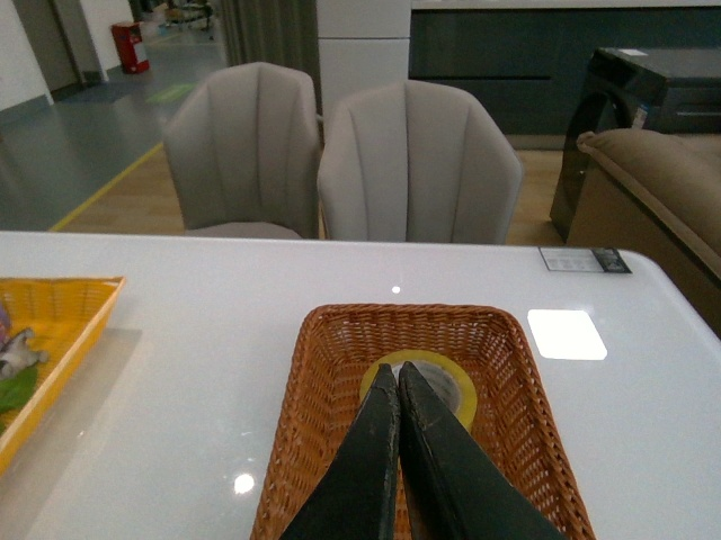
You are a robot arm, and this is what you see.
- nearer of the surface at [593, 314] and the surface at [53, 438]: surface at [53, 438]
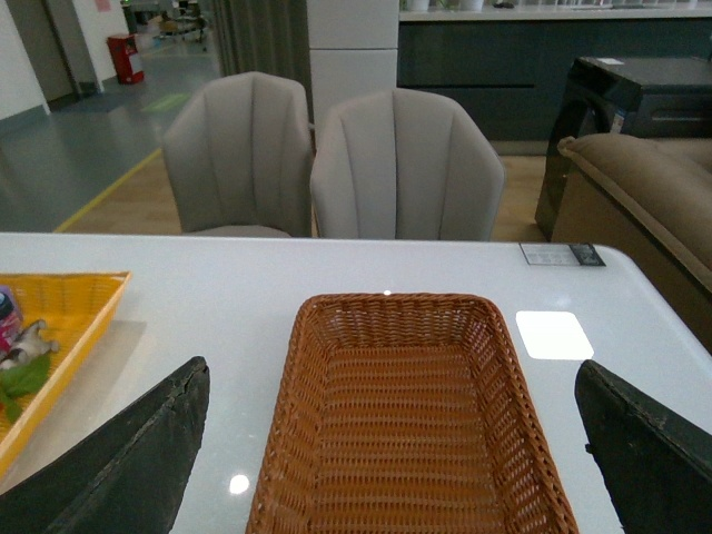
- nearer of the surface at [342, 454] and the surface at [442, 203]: surface at [342, 454]
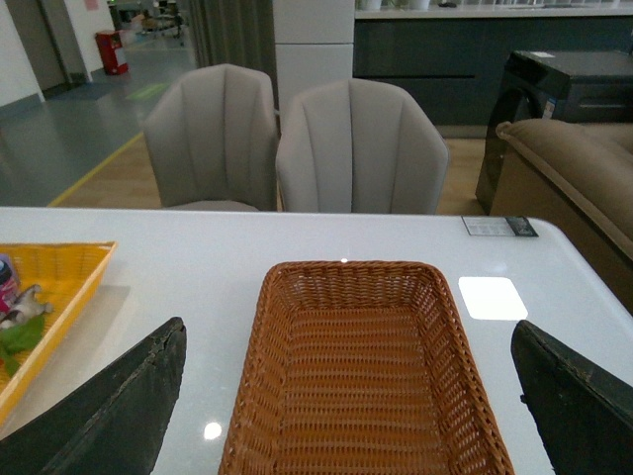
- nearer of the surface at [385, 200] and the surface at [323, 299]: surface at [323, 299]
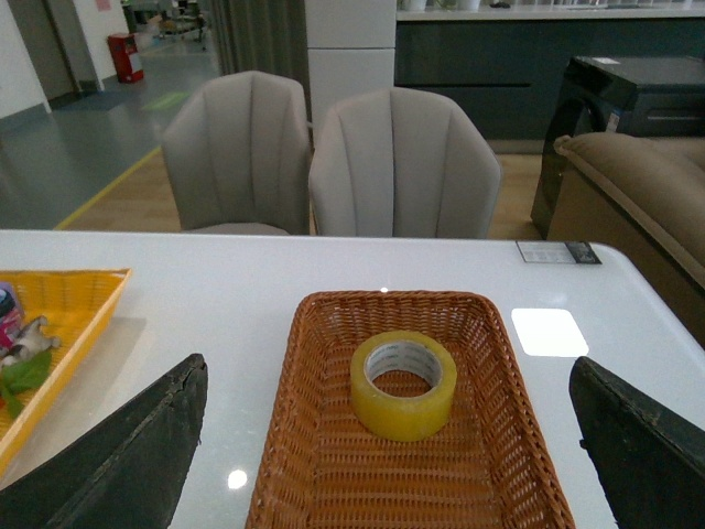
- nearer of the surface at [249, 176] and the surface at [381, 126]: surface at [381, 126]
